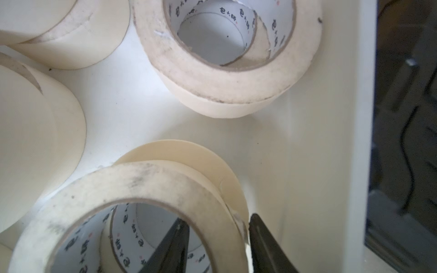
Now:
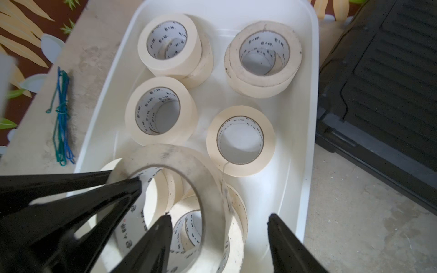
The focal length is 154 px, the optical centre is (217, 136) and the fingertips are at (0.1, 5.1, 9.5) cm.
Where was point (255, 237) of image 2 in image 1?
out of view
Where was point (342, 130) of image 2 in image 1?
[396, 235]
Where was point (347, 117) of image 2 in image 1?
[414, 207]
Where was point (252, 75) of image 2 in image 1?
[196, 64]
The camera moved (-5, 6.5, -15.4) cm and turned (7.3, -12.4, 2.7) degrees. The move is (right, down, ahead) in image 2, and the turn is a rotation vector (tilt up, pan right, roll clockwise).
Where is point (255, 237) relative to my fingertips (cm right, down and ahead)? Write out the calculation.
Same point in image 1: out of view, so can't triangulate
Depth ≈ 25.5 cm
Right of the camera ≈ 6.3 cm
Down from the camera ≈ 15.7 cm
From the fingertips = (right, down, depth) − fingertips = (6.3, 15.7, 25.5) − (0.1, 5.1, 9.5) = (6.2, 10.6, 16.0) cm
Between the fingers? no
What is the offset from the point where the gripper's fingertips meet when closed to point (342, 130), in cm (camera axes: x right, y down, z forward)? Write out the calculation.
Same point in image 1: (396, 235)
Lens distortion: small
With the camera's turn undone = (396, 235) rotated by (-7.3, 12.4, -2.7) degrees = (548, 302)
Parallax in x = 548 − 342 = 206 px
Pixels from centre = 548 − 217 = 331 px
Depth = (focal length × move right − pixels from centre × move ahead) / parallax = (154 × (-5) − 331 × (-15.4)) / 206 = (-770 − (-5097.4)) / 206 = 4327.4 / 206 = 21.0 cm
Right of the camera ≈ 17.2 cm
Down from the camera ≈ -0.8 cm
From the fingertips = (right, down, depth) − fingertips = (17.2, -0.8, 21.0) − (0.1, 5.1, 9.5) = (17.1, -5.9, 11.5) cm
Between the fingers? no
